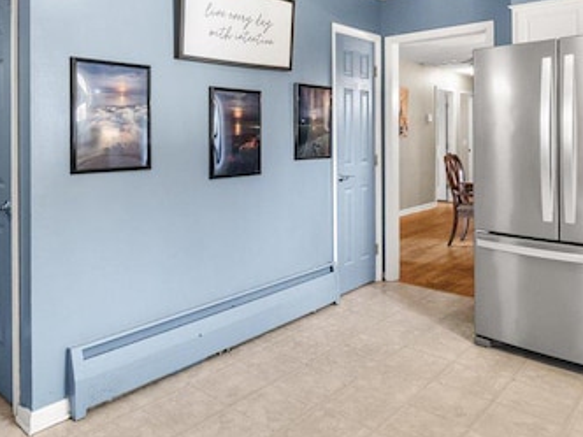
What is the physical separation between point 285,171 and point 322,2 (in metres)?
1.34

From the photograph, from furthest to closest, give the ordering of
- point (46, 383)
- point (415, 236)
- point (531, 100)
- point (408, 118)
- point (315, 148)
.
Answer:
point (408, 118)
point (415, 236)
point (315, 148)
point (531, 100)
point (46, 383)

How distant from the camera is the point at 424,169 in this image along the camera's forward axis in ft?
28.6

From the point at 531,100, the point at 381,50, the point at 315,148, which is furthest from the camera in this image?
the point at 381,50

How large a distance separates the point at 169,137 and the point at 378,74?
7.93 ft

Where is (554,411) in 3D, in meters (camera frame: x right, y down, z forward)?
(1.20, 0.87, 2.65)

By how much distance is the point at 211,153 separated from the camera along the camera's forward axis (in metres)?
3.00

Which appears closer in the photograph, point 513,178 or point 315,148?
point 513,178

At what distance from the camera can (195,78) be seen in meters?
2.86

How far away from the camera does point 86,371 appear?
2.42 metres

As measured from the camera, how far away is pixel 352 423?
247 centimetres

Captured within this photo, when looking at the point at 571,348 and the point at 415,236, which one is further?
the point at 415,236

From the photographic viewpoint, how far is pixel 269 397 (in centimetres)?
268

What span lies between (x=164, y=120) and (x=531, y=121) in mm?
2025

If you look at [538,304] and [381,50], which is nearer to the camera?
[538,304]

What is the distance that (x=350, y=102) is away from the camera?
4211mm

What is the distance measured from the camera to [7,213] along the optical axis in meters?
2.38

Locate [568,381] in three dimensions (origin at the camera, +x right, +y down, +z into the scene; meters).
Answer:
(1.43, 0.83, 2.97)

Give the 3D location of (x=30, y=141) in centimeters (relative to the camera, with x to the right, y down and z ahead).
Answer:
(-115, -34, 217)

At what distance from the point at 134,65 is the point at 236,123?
81 cm

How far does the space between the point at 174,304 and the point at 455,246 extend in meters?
4.07

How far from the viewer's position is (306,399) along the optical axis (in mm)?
2674

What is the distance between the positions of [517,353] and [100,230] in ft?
8.17
